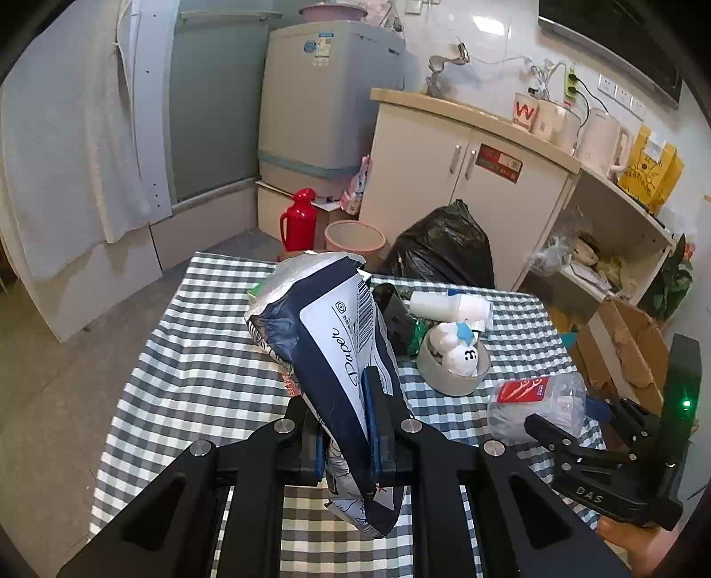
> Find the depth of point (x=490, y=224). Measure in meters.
~0.799 meters
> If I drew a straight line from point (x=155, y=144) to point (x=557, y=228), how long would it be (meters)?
~1.509 meters
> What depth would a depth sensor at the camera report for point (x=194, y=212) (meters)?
~1.069 meters
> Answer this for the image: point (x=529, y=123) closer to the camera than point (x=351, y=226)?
Yes
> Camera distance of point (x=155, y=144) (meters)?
~0.721 meters
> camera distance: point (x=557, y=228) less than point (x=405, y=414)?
No
